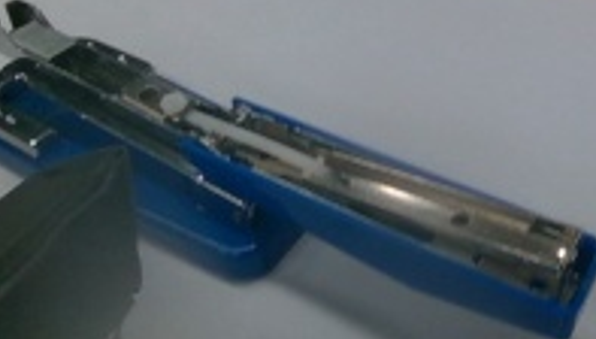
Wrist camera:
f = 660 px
Any idea how far the spot at pixel (77, 267) is from the spot at pixel (310, 325), in inches? Digits only.

4.3

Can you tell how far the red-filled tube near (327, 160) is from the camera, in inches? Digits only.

red-filled tube not found

Can you see the stapler?

yes

What's the z-distance of the spot at pixel (62, 216) from the camera, in inches? Digits only.

3.0

